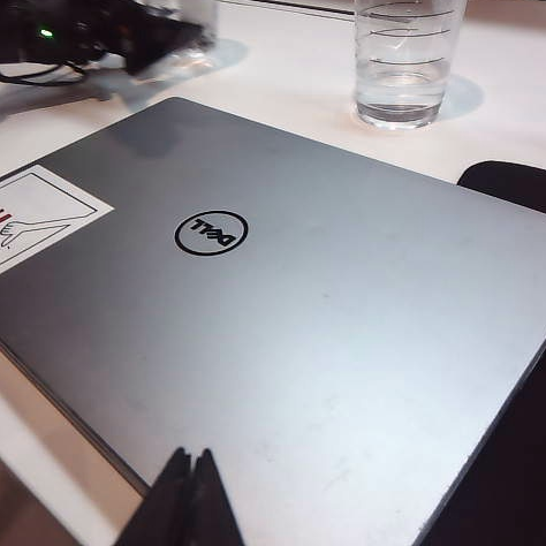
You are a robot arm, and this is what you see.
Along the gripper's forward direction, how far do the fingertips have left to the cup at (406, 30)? Only counting the approach direction, the cup at (406, 30) is forward of the fingertip plane by 32.2 cm.
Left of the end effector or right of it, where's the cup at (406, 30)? Relative to my fingers, the cup at (406, 30) is on my right.
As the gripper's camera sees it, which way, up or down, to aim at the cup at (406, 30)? In image space, the end effector points at the cup at (406, 30) after moving up.
